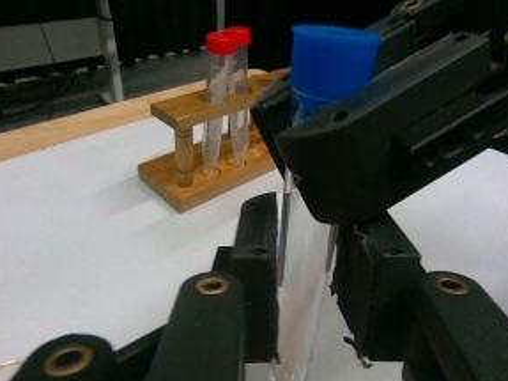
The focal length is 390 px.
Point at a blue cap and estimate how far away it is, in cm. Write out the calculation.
Pixel: (333, 59)
Edge pixels: (293, 59), (372, 67)
Size in pixels = √((372 − 293)² + (67 − 59)²) = 79 px
Physical size ≈ 1.2 cm
Distance from the camera = focal length × physical size ÷ size in pixels = 390 × 1.2 ÷ 79 = 5.9 cm
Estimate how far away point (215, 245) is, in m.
0.300
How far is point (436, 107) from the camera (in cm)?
6.7
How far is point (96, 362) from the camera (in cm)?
5.6
